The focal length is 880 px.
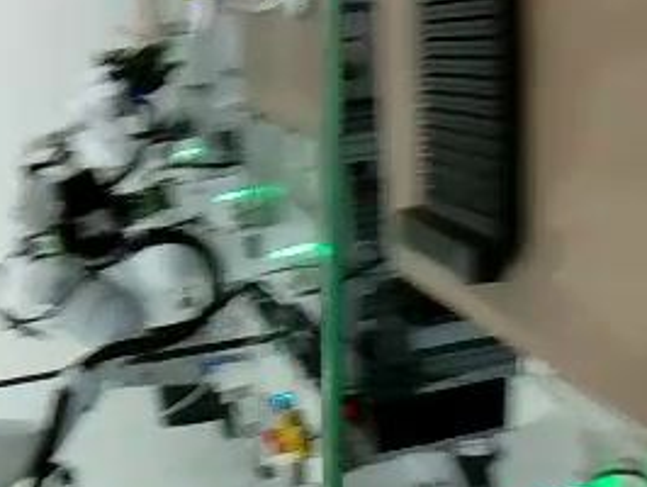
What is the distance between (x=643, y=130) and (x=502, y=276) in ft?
0.669

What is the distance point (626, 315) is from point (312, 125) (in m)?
1.431

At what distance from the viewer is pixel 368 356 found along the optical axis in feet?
7.002

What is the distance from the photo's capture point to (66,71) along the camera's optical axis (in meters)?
4.823

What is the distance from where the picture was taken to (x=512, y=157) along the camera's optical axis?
671 mm

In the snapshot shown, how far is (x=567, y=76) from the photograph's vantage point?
1.963 feet

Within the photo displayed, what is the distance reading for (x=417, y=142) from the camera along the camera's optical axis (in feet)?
2.826

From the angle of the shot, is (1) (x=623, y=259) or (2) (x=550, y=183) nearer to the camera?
(1) (x=623, y=259)

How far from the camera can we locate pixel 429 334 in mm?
2288

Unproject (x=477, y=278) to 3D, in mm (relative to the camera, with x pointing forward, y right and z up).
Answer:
(689, 123, -27)

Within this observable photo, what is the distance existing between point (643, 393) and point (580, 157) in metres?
0.170

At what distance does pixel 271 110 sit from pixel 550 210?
1.689m

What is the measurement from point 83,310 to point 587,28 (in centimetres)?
62.8

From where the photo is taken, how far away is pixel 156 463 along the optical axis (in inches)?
198.02

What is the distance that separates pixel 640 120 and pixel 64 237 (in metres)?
0.581

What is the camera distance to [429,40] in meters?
0.778

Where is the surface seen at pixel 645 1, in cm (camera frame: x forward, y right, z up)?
(49.7, 19.6, 15.1)

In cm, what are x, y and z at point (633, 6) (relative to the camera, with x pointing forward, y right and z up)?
(51.2, 19.3, 15.2)

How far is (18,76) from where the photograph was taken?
186.98 inches
